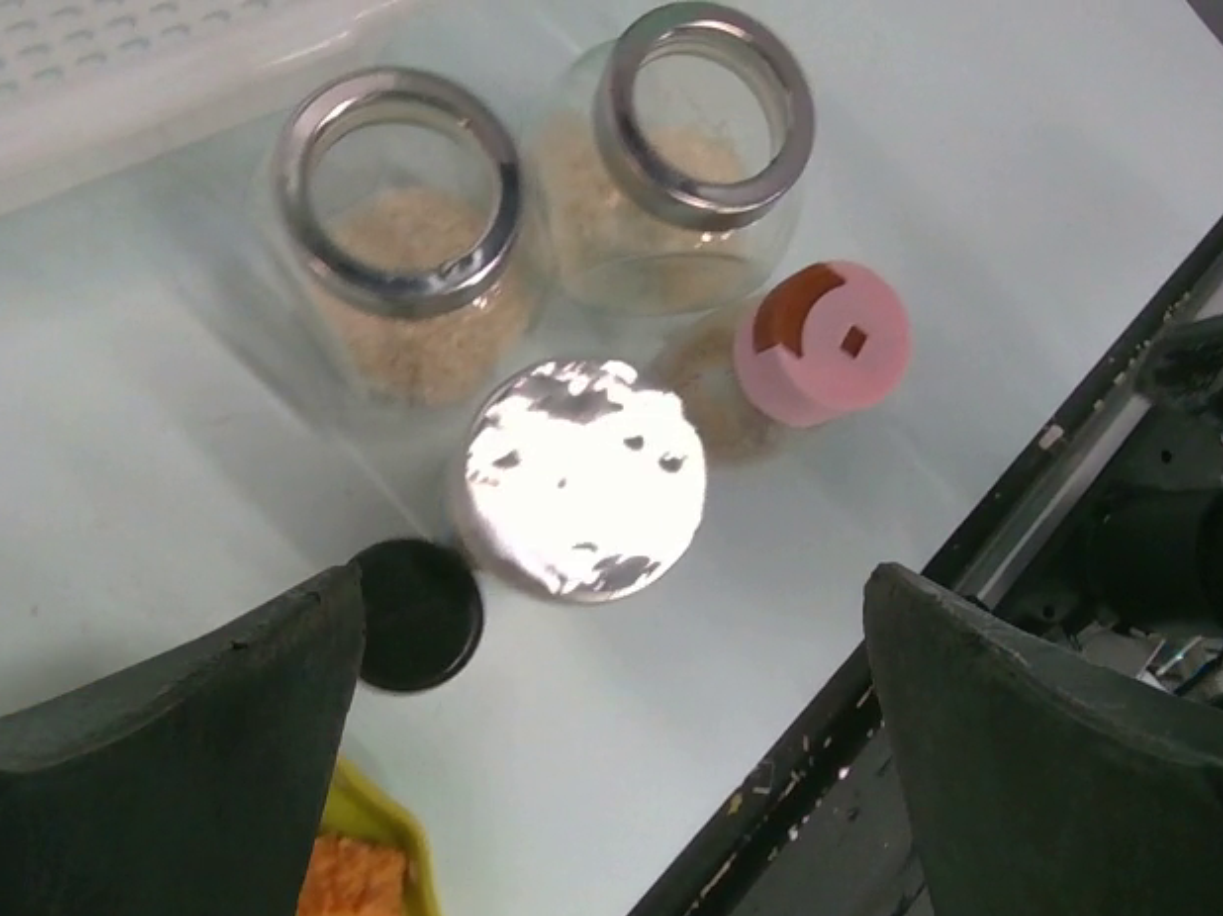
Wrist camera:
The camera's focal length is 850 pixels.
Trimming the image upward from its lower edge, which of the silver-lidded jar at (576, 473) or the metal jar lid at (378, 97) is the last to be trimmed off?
The metal jar lid.
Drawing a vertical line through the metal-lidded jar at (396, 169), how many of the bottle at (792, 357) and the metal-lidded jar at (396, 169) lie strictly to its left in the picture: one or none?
None.
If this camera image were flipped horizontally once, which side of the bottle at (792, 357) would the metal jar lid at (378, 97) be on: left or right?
Right.
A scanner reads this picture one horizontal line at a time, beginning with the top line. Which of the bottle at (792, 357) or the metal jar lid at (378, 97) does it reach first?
The metal jar lid.
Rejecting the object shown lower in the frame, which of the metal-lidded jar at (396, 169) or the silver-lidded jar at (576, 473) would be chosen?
The metal-lidded jar.
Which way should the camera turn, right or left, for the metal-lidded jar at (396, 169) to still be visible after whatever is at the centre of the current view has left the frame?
Left.
